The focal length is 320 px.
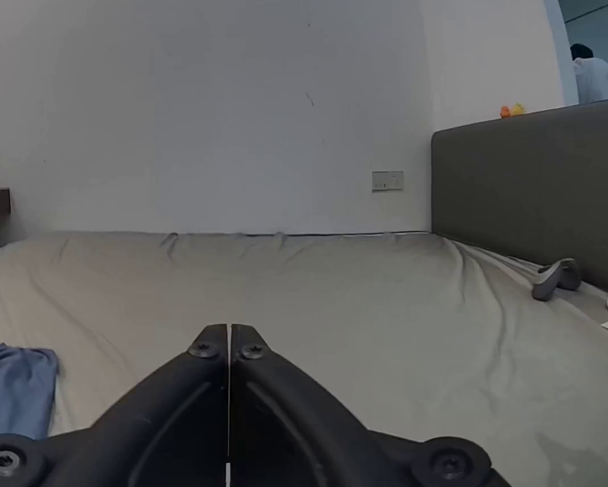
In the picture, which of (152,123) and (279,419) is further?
(152,123)

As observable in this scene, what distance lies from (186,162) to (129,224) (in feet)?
1.360

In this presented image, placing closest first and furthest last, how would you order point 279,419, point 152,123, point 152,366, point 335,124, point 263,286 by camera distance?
point 279,419, point 152,366, point 263,286, point 152,123, point 335,124

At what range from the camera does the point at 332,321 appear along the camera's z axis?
2.265 feet

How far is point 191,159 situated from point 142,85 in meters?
0.440

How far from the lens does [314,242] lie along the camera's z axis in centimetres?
138.7

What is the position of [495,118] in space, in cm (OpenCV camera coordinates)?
(81.7, -46.1, 115.2)

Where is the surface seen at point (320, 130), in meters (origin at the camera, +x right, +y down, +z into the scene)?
(0.092, -0.525, 1.476)

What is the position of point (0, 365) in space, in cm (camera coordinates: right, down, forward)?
(-45.5, 22.7, 33.9)

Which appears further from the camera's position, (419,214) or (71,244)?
(419,214)

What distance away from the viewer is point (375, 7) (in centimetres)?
139.1

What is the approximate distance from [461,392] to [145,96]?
5.143 feet

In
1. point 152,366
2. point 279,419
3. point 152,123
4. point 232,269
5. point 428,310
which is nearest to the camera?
point 279,419

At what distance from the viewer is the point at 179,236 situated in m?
1.411

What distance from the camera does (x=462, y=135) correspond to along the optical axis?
4.224ft

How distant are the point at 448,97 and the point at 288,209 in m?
0.975

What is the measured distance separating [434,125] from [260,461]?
1.785m

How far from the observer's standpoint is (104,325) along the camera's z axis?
0.572 m

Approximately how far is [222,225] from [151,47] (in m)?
0.944

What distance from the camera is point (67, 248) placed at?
106.4 centimetres

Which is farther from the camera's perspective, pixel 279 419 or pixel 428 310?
pixel 428 310

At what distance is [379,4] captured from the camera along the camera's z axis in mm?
1391

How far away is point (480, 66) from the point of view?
1.152m
